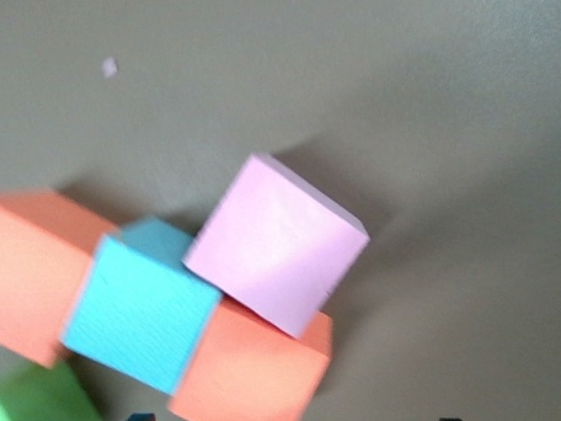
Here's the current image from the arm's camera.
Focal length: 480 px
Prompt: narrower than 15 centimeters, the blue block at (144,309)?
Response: yes

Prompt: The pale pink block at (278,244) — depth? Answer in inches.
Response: roughly 8.5 inches

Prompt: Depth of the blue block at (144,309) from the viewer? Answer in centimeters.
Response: roughly 22.4 centimeters

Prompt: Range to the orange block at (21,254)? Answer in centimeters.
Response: roughly 22.1 centimeters

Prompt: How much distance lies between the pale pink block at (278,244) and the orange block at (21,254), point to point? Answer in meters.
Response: roughly 0.121 meters

